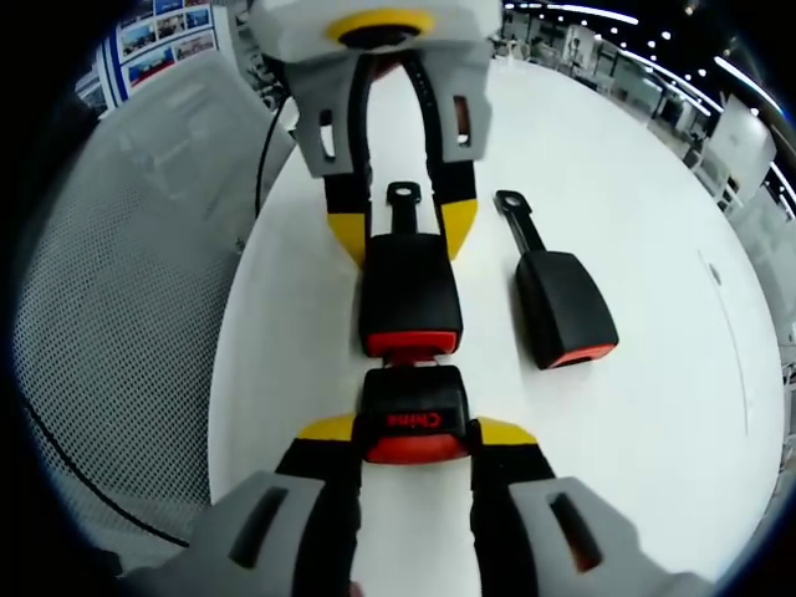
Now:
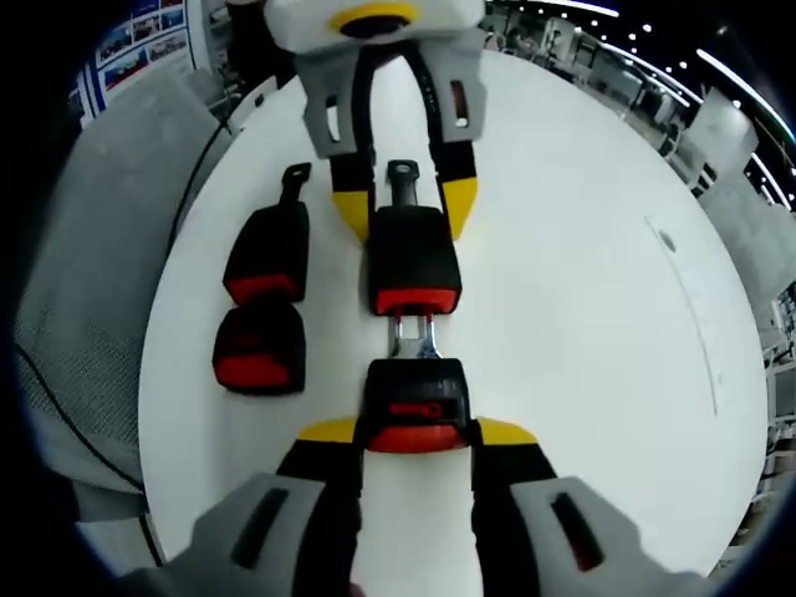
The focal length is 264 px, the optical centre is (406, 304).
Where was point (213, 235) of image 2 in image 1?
[299, 256]
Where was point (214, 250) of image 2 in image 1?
[306, 276]
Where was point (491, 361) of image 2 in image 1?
[614, 402]
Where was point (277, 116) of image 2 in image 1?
hidden
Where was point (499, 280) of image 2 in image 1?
hidden
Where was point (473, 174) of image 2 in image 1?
moved
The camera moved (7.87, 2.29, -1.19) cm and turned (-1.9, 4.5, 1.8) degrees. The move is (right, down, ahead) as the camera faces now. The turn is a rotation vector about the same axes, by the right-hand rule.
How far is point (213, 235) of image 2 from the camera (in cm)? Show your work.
Same point in image 1: (299, 256)
Lens distortion: too large to triangulate
Estimated depth: about 18.1 cm
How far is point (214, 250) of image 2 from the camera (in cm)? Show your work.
Same point in image 1: (306, 276)
Lens distortion: too large to triangulate
Estimated depth: about 17.4 cm
